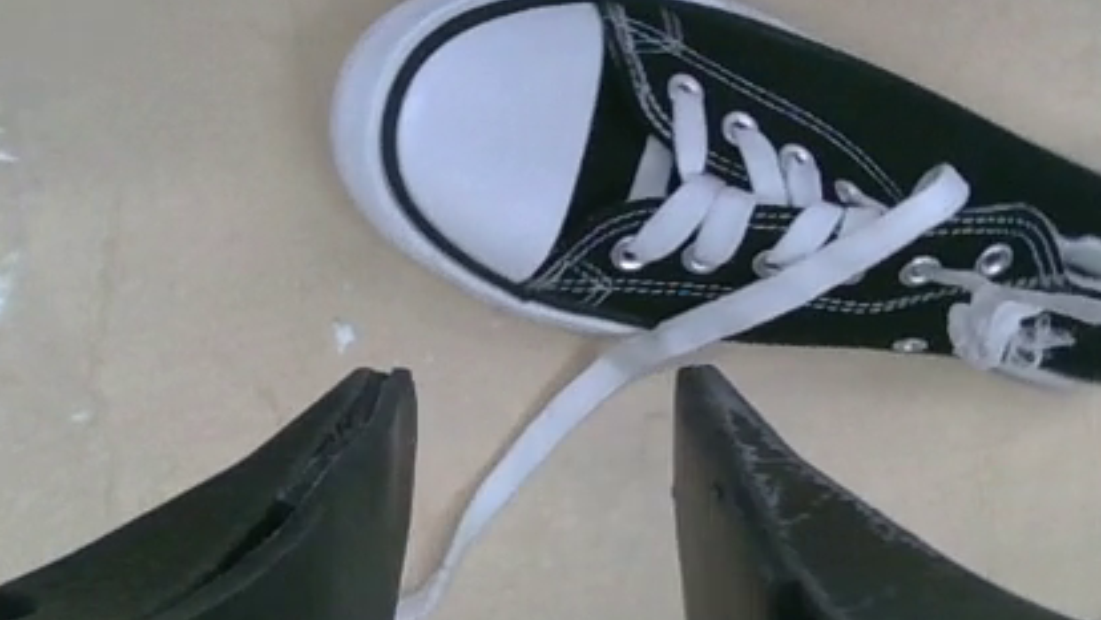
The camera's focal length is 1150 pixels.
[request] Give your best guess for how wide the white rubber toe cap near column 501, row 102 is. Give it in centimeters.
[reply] about 4.4cm
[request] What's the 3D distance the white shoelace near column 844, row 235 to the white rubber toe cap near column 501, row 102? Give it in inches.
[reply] about 3.6in
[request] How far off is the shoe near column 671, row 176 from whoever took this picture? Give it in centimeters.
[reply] about 27.3cm
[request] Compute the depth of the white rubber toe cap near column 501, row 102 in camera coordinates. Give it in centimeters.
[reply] about 26.5cm
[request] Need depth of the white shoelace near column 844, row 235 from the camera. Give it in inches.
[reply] about 11.2in
